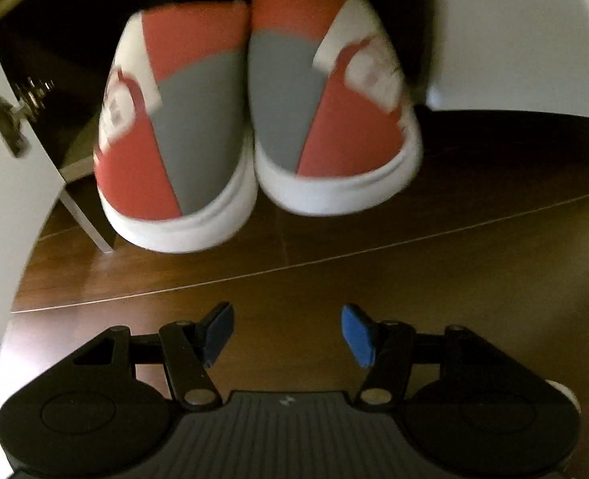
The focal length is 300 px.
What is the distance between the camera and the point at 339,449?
45mm

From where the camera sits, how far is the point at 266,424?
0.052 metres

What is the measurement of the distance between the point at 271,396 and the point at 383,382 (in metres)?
0.028

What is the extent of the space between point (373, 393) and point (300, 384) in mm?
174

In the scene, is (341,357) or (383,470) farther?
(341,357)

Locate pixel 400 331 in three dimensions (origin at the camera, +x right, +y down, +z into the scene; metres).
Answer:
(0.037, 0.032, 0.096)

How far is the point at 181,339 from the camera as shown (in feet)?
0.296

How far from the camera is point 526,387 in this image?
0.052 m

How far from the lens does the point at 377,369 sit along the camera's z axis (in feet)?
0.241

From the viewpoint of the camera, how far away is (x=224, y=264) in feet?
0.992

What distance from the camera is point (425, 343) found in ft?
0.297

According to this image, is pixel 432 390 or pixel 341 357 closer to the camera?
pixel 432 390

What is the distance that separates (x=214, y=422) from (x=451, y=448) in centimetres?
4.8

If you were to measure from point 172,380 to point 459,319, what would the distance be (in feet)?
0.806

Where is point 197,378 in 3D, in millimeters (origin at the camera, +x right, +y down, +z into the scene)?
(-25, 36, 68)

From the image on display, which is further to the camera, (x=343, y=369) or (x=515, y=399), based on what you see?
(x=343, y=369)

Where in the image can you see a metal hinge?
(9, 126)

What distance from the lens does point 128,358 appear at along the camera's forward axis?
0.240 feet
